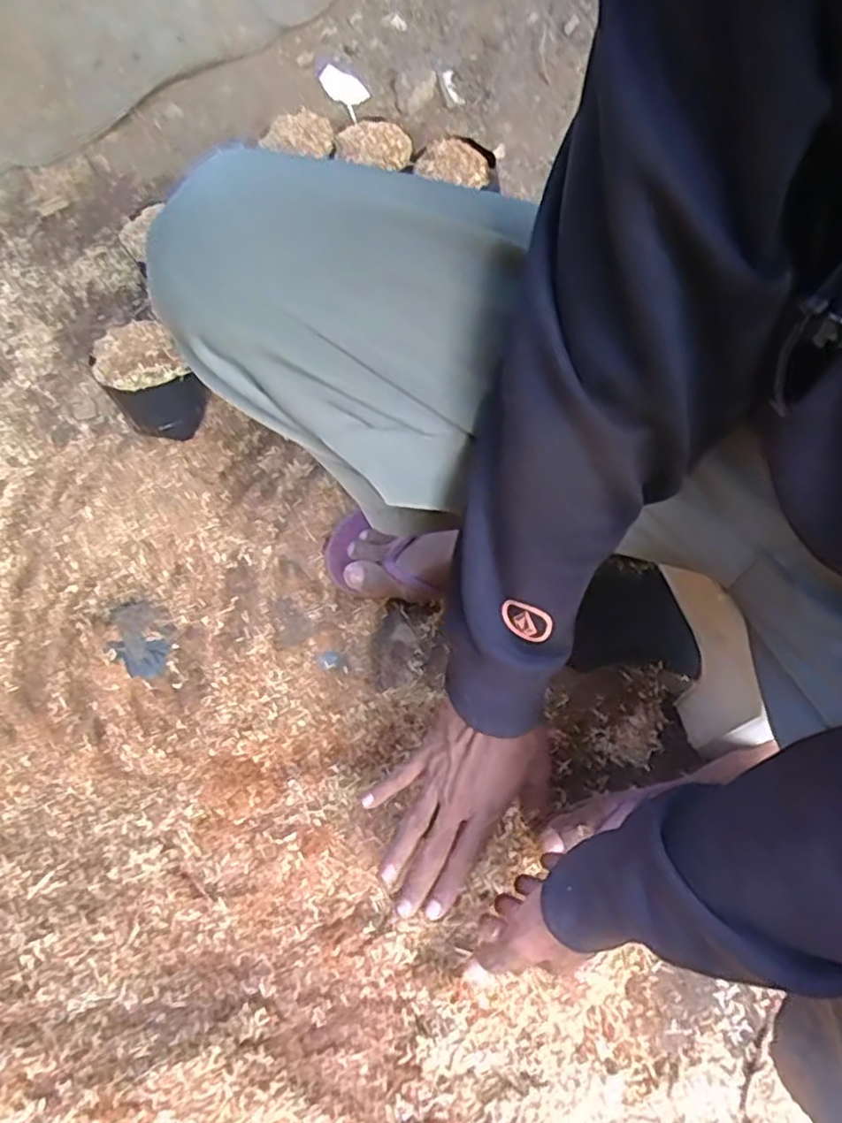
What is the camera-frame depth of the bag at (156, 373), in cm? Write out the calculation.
Edge pixels: (111, 328), (191, 438)
Actual span across the view ≈ 14.8 cm
Span in pixels = √((191 - 111)² + (438 - 328)²) = 136 px
Focal length ≈ 690 px
Distance = focal length × actual span / span in pixels = 690 × 14.8 / 136 = 75.1 cm
